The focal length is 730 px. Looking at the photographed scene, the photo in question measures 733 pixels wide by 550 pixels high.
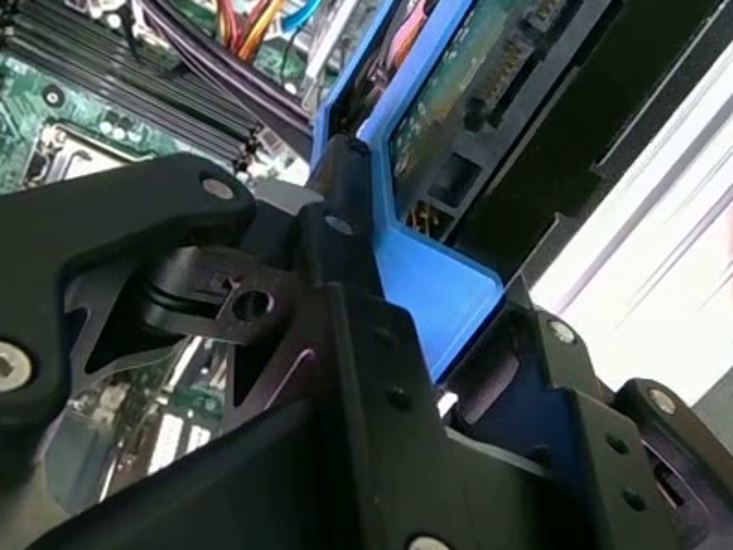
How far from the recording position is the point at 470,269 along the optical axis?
0.126 m

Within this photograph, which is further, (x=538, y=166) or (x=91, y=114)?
(x=91, y=114)

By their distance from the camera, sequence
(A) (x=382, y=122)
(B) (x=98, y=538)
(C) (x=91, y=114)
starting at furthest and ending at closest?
(C) (x=91, y=114), (A) (x=382, y=122), (B) (x=98, y=538)

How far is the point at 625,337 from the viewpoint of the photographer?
495mm

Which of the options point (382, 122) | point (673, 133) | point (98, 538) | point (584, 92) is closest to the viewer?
point (98, 538)

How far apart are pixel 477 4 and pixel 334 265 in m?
0.065

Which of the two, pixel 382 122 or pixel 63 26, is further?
pixel 63 26

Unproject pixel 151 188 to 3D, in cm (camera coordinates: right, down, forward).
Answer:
(-3.0, -1.2, 10.2)

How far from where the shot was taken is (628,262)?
464mm

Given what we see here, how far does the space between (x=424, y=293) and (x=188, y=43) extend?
217 mm

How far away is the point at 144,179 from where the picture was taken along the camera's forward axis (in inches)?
4.05

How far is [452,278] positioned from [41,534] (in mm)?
78

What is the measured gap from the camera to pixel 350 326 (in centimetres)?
9.0

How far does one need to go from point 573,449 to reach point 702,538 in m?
0.029

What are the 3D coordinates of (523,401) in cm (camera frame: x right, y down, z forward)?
(2.5, 2.0, 11.6)

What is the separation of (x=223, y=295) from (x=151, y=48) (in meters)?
0.278

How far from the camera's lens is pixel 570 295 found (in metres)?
0.475

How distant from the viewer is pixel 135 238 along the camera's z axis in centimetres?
9.2

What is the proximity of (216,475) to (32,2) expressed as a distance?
0.343m

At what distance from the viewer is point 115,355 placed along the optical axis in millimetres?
100

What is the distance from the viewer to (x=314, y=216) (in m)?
0.119

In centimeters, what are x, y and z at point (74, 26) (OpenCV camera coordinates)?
(-14.3, -12.2, 35.0)

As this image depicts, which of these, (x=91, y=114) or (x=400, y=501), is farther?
(x=91, y=114)
